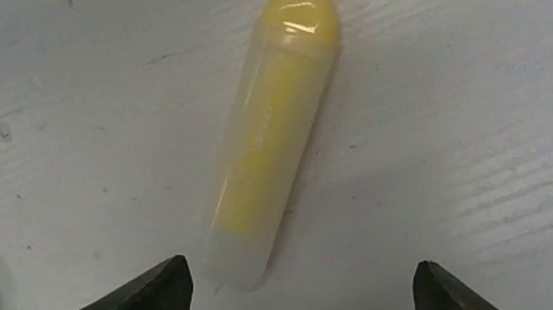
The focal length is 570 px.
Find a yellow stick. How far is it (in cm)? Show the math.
Pixel: (270, 139)
Edge pixels: (233, 98), (316, 121)
Size in the image = √((316 − 233)² + (121 − 98)²) = 86 px
Physical size ≈ 2.4 cm
Distance = focal length × physical size ÷ size in the image = 570 × 2.4 ÷ 86 = 15.9 cm
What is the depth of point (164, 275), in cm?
13.2
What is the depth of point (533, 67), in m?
0.162
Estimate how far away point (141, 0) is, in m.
0.166
